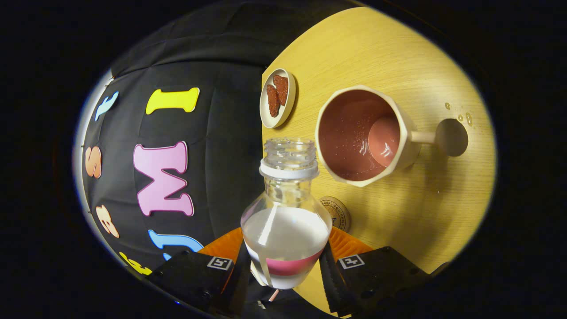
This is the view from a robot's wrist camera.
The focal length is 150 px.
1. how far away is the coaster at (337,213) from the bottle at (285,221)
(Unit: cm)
approx 20.4 centimetres
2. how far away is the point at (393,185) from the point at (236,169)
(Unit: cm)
approx 61.2 centimetres
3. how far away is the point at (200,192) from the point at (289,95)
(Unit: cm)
approx 55.5 centimetres
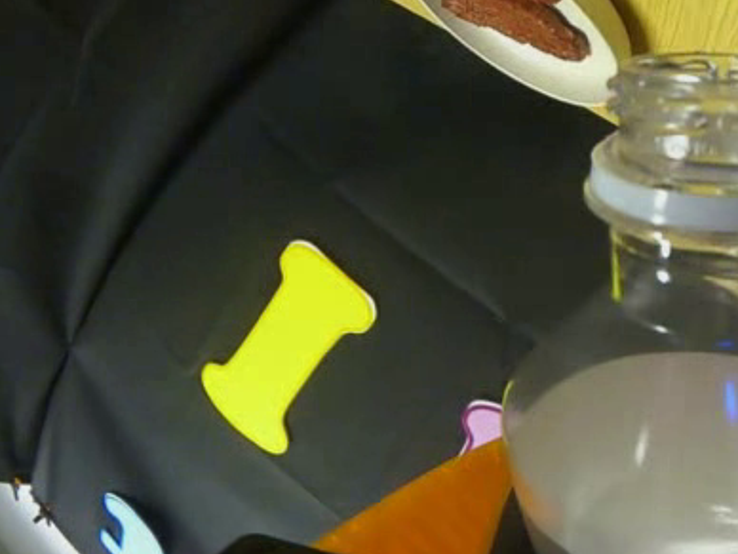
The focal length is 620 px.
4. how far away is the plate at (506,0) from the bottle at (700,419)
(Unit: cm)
approx 41.0 centimetres
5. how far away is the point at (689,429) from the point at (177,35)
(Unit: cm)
approx 93.8 centimetres
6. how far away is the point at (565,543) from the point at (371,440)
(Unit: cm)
approx 68.0 centimetres
